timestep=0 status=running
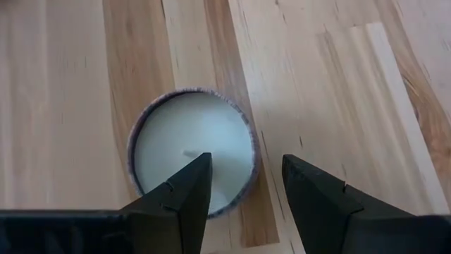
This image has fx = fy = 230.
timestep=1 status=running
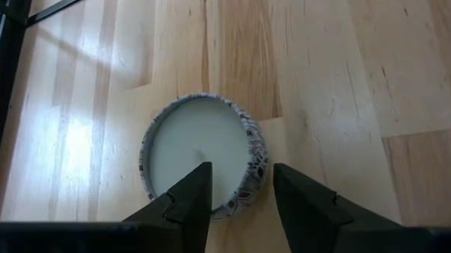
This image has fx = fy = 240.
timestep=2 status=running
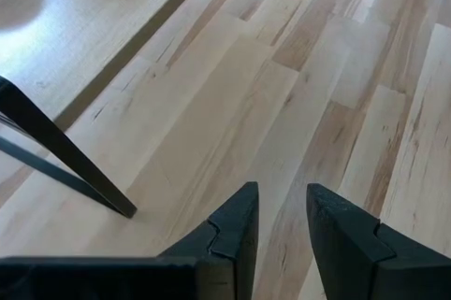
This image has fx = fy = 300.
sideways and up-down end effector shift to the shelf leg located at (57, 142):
11 centimeters left, 1 centimeter up.
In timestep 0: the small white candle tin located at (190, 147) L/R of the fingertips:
Left.
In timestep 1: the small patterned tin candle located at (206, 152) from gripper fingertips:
2 centimeters.
